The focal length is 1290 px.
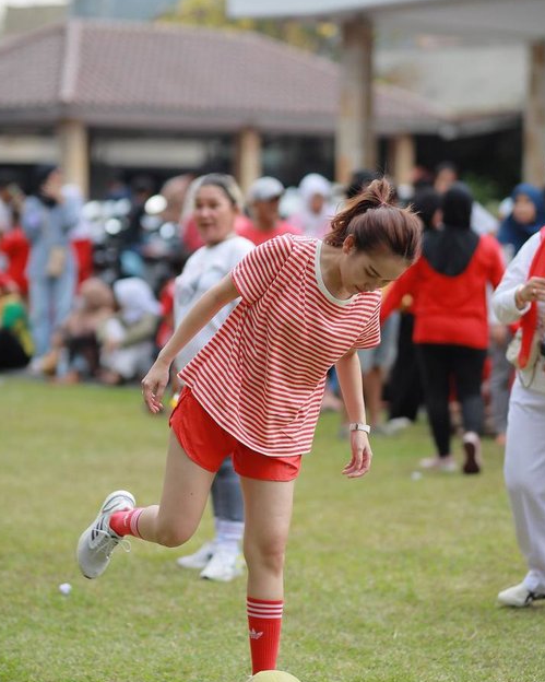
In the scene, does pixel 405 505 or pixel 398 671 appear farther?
pixel 405 505

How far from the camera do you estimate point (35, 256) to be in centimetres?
1613

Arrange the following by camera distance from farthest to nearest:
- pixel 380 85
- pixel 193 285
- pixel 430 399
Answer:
pixel 380 85 → pixel 430 399 → pixel 193 285

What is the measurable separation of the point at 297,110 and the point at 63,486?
84.2ft

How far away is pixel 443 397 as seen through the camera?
9795 mm

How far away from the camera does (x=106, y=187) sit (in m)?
37.1

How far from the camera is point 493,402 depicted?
1137cm

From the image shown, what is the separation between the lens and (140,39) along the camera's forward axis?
37557mm

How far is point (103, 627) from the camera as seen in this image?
5814mm

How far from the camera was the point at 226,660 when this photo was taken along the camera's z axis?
5.31m

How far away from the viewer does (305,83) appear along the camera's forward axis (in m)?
36.8

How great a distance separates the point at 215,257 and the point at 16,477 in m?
3.73

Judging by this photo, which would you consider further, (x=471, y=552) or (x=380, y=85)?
(x=380, y=85)

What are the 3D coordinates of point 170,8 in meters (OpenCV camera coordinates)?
(-3.90, -12.77, 49.91)

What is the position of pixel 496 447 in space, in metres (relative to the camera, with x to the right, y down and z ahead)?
(1.91, 0.91, 10.97)

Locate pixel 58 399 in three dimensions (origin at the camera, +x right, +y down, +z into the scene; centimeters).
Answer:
(-236, 65, 1426)

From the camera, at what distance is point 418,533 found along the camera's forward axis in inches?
306

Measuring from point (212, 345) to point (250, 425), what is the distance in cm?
32

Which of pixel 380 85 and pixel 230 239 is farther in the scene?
pixel 380 85

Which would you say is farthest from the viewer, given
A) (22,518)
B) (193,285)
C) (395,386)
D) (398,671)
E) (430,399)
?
(395,386)

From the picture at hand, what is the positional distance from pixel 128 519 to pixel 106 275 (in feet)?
41.2

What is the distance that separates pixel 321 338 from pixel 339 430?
7.50 meters

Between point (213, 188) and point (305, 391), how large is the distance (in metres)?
2.37
